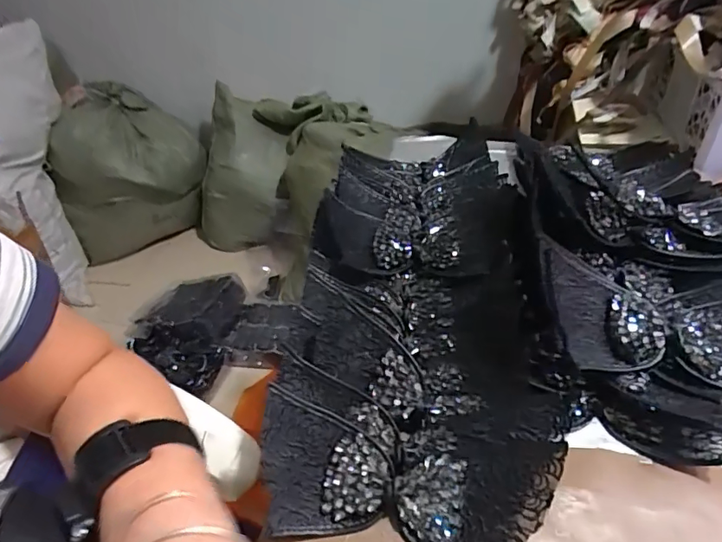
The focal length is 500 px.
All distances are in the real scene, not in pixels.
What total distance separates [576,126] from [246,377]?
97.3cm

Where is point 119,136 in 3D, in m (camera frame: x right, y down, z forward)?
(-0.735, -0.410, 1.526)

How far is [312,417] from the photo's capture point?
369 millimetres

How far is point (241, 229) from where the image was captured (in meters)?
1.697

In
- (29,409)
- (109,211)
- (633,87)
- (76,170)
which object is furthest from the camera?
(109,211)

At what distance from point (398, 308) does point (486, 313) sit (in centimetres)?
8.7

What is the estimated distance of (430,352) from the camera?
16.99 inches

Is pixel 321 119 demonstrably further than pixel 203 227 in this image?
No

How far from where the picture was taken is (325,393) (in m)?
0.391

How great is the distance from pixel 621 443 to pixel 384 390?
186 mm

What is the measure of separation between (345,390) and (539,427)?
145 millimetres

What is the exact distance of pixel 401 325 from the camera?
1.541 ft

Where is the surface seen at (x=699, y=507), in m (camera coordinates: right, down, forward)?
(0.237, 0.165, 0.350)

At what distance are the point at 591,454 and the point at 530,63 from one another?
94.1 centimetres

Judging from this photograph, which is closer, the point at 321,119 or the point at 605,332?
the point at 605,332

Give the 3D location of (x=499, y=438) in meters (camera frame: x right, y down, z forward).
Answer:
(0.097, 0.118, 0.352)

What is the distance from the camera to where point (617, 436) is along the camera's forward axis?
39.0cm

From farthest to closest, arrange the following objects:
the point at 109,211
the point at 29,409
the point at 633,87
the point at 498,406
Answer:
the point at 109,211 → the point at 633,87 → the point at 498,406 → the point at 29,409

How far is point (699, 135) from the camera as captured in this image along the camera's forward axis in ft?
2.342

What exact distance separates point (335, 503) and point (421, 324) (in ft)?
0.574

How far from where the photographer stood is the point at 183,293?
1.423m

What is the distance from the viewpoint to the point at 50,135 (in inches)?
57.80
